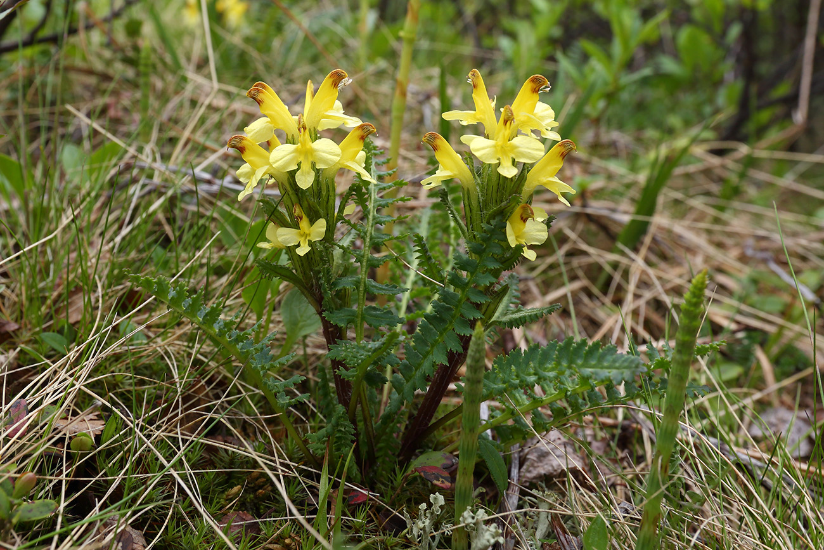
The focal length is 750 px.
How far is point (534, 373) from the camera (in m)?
0.24
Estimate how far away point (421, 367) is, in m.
0.24
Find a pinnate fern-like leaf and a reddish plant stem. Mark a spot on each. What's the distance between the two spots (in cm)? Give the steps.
Pinnate fern-like leaf: at (227, 335), depth ~ 24.0 cm
Reddish plant stem: at (433, 401), depth ~ 26.0 cm
Offset across the image ~ 7.0 cm
Depth offset = 26.0 - 24.0 = 2.0 cm
Total distance = sqrt(offset across the image**2 + depth offset**2) = sqrt(7.0**2 + 2.0**2) = 7.3 cm
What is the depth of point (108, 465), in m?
0.25
